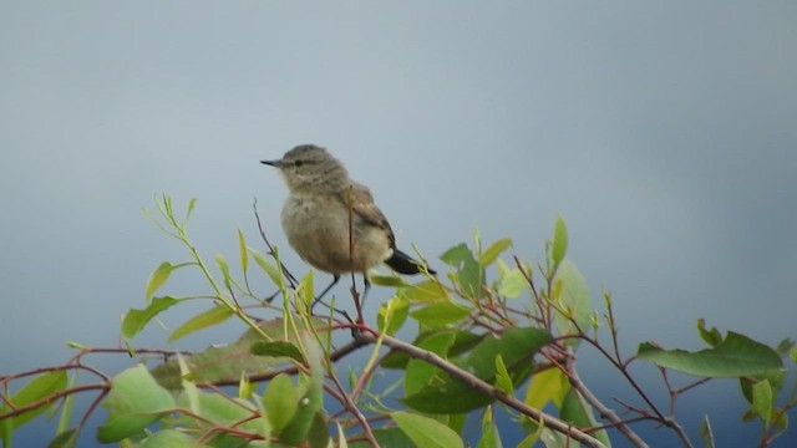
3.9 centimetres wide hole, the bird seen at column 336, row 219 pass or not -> No
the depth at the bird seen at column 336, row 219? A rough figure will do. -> Approximately 118 centimetres.
